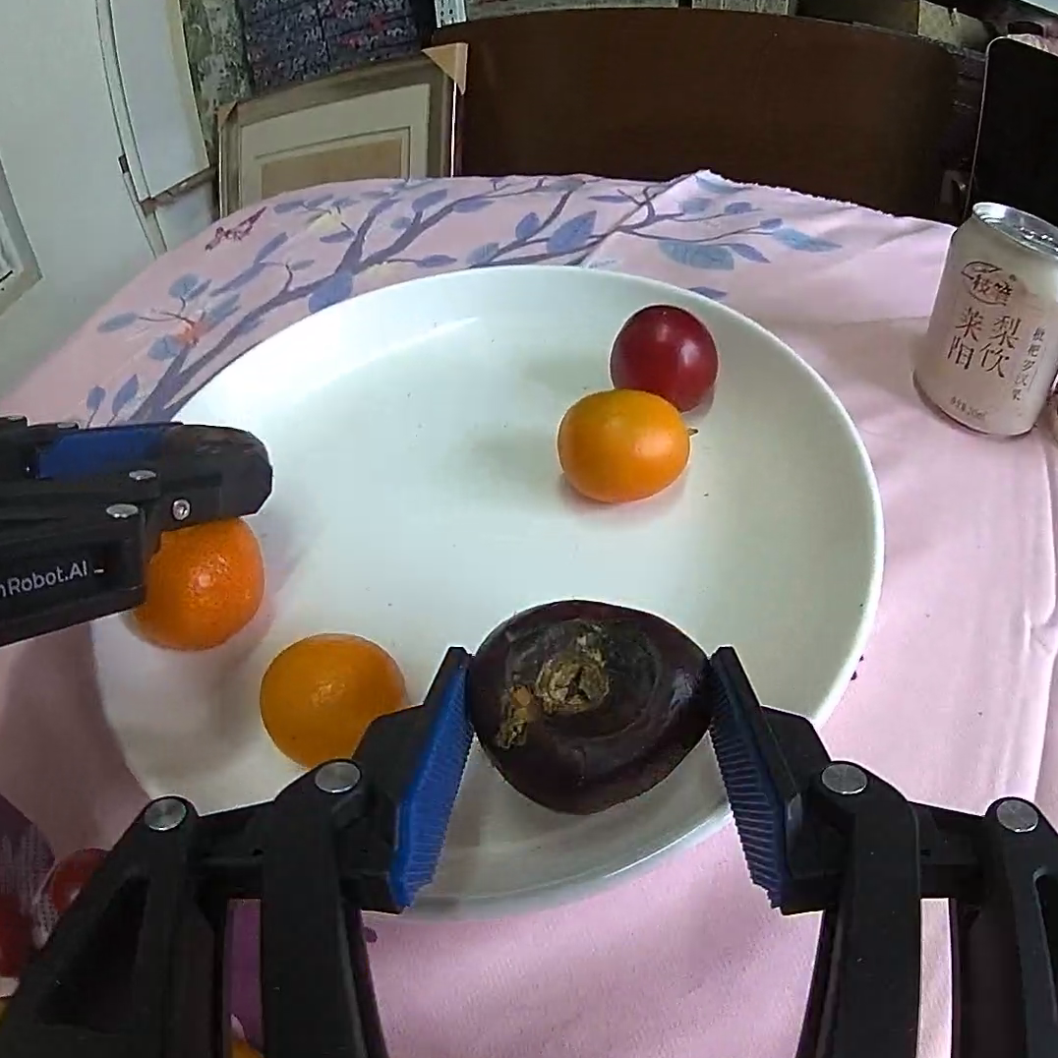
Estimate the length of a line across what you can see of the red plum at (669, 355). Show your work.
Real span ≈ 3.8 cm
Edges: (615, 336), (717, 373)
Span in pixels = √((717 - 615)² + (373 - 336)²) = 109 px
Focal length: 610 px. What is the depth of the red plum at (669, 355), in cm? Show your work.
Distance from the camera = focal length × real span / span in pixels = 610 × 3.8 / 109 = 21.3 cm
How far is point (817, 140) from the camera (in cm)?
77.0
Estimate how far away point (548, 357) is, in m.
0.252
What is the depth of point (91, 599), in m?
0.083
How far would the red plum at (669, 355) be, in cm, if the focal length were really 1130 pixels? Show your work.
Distance from the camera = focal length × real span / span in pixels = 1130 × 3.8 / 109 = 39.4 cm
